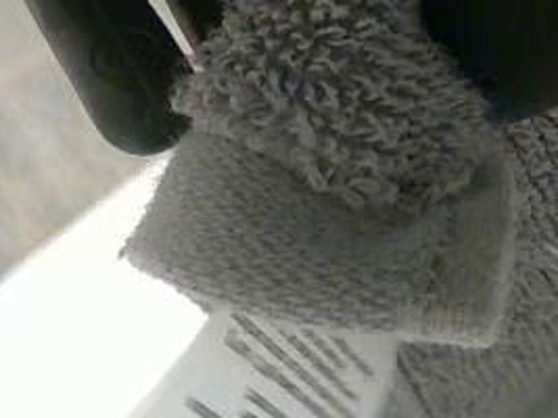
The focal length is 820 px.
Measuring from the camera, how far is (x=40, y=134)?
25.27 inches

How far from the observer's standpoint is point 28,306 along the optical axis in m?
0.569

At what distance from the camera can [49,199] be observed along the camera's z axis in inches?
26.00

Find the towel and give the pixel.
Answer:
(345, 90)

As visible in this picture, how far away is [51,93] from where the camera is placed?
2.072ft

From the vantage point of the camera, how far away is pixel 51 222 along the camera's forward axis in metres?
0.666

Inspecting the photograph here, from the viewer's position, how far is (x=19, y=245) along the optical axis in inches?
26.37

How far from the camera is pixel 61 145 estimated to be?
0.646 metres
